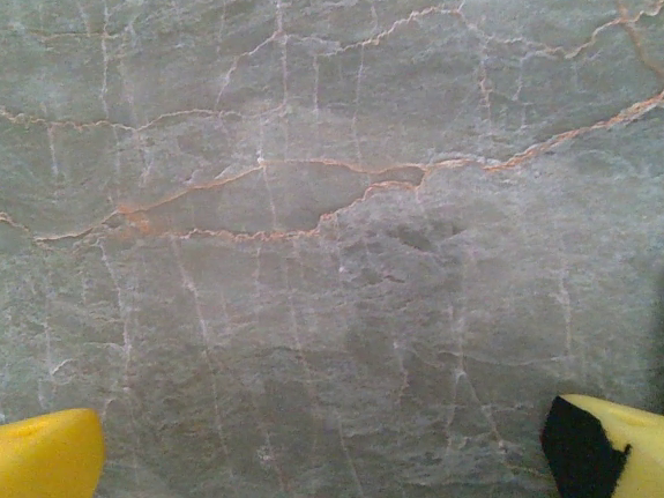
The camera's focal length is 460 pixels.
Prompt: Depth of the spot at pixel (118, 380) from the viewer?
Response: 4.3 in.

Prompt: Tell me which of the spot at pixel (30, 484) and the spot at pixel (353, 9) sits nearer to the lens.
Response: The spot at pixel (30, 484).

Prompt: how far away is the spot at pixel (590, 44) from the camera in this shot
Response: 3.8 in.

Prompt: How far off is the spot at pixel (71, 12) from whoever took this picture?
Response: 4.5 in.

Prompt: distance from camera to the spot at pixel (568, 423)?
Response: 3.4 in.

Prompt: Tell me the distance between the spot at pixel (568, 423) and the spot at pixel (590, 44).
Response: 3.1 in.

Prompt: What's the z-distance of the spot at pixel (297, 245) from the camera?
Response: 4.1 in.

